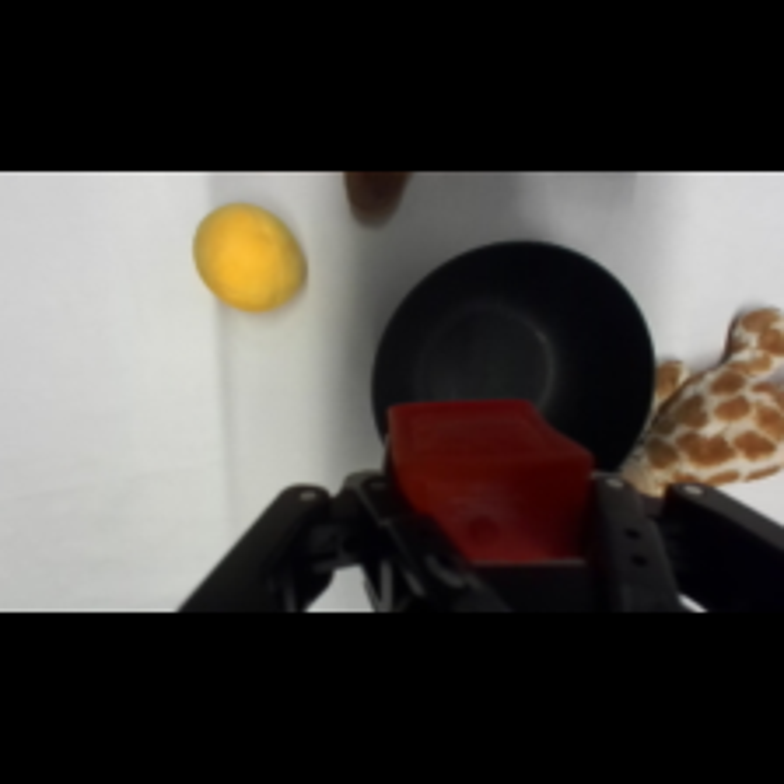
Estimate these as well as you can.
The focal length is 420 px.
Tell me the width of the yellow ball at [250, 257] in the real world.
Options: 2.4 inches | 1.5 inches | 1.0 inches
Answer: 2.4 inches
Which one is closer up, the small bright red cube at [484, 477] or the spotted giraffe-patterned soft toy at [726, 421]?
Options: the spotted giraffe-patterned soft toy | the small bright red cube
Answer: the small bright red cube
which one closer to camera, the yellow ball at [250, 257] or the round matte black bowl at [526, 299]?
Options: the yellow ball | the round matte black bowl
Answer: the yellow ball
